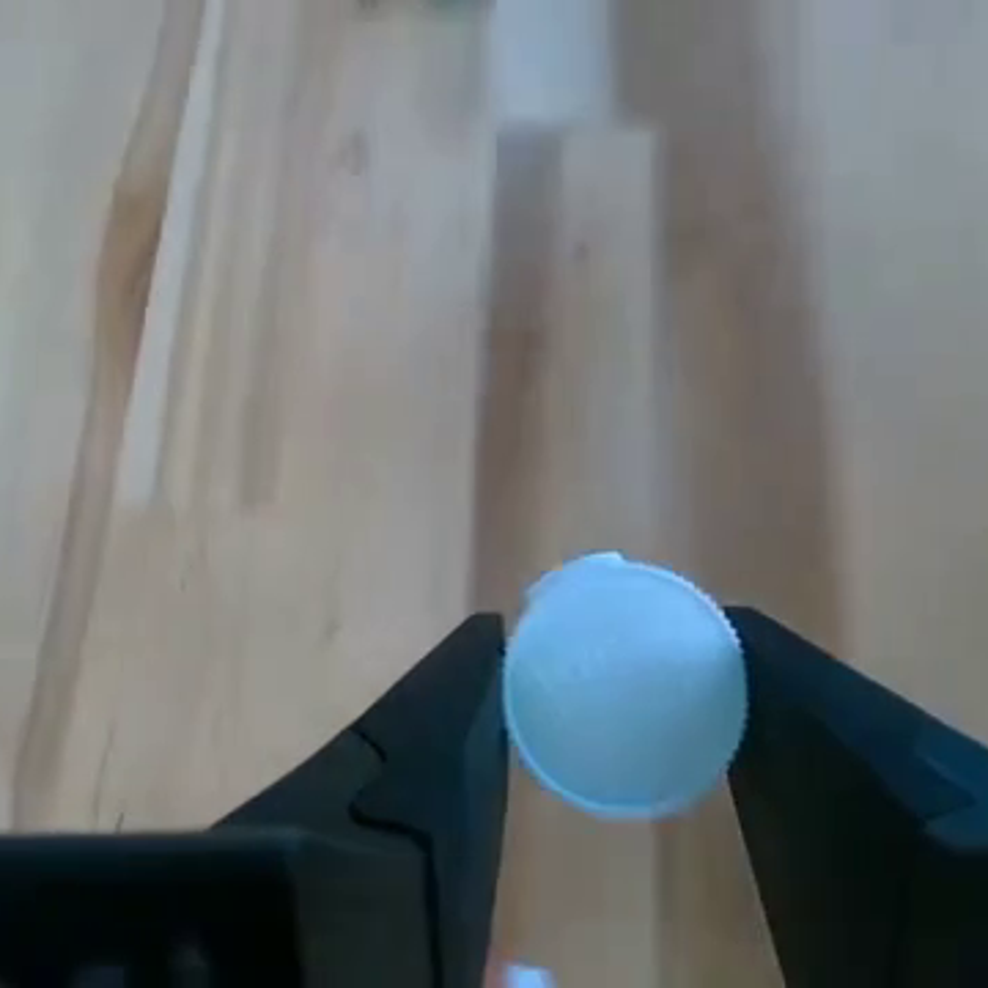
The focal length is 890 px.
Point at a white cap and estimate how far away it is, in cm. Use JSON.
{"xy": [624, 654], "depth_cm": 9.2}
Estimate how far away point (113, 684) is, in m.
0.202
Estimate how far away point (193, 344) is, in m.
0.227
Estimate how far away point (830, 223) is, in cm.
23.6
